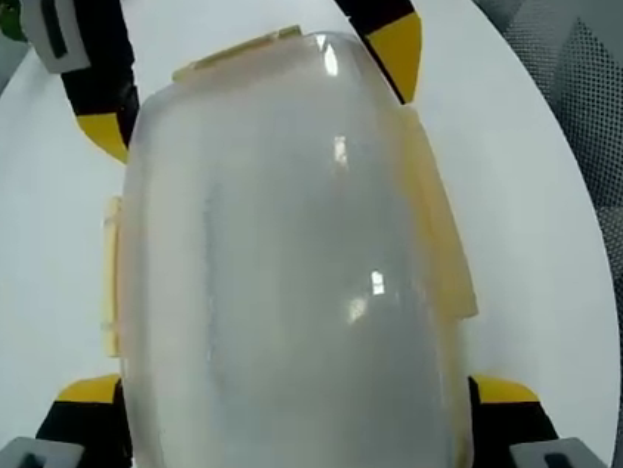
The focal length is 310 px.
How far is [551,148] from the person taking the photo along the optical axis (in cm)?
13.9

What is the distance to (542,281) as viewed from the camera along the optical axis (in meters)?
0.12

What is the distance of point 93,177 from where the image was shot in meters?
0.23

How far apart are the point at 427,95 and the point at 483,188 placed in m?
0.07

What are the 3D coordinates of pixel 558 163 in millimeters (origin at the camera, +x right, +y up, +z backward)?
(143, 41, -136)

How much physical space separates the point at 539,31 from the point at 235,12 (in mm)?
285

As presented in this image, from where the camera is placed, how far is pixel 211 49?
23.7cm

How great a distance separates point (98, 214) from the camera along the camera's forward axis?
21.1 centimetres

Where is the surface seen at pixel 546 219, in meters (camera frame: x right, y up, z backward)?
(0.124, 0.008, -0.130)

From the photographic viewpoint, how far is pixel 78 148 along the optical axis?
10.00 inches

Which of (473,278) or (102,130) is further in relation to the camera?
(473,278)

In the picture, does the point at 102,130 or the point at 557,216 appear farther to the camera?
the point at 557,216

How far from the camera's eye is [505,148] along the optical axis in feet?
0.48

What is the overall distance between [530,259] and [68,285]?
320mm

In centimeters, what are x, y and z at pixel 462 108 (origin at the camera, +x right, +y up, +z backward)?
(9.0, 7.5, -16.0)

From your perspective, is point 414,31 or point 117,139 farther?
point 117,139

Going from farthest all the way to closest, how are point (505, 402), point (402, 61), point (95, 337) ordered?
point (95, 337)
point (402, 61)
point (505, 402)

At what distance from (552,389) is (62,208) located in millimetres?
394

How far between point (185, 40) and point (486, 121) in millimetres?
286

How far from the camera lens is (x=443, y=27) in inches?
7.22

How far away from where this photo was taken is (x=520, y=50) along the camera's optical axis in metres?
0.19

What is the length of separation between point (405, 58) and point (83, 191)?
275 millimetres

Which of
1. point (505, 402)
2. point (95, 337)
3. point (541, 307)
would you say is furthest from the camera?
point (95, 337)
